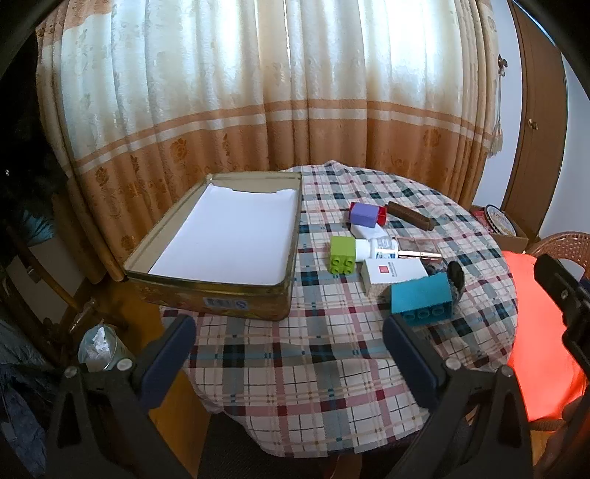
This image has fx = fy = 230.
Query: Tell me the depth offset from the tablecloth at pixel 295,369 to the spot at pixel 255,323. (in millimetres) A rough figure will do.
Result: 43
Query: Tell me the depth offset from the spot at pixel 214,383 to the spot at pixel 131,250. (in millimetres) A rough figure will do.
Result: 733
Query: Tell me the depth offset from the spot at pixel 409,420 to the spot at pixel 236,127. (in millimetres) A rough figure will do.
Result: 525
Query: Tell me the depth offset from the spot at pixel 270,411 to the spot at pixel 107,148. (in millimetres) A rough figure will do.
Result: 469
Query: What distance separates the tablecloth at pixel 295,369 from the spot at pixel 131,250, in millimetres? A rough figure will do.
Result: 1061
Query: How far off is the spot at pixel 107,148 from the spot at pixel 214,383, in millimetres? A rough figure will do.
Result: 965
Query: In the actual world, the spot at pixel 236,127 is how far from the spot at pixel 270,411, in millimetres? A rough figure will do.
Result: 755
Query: The spot at pixel 409,420 from the spot at pixel 255,323, distance, in millimetres? A rough figure will do.
Result: 177
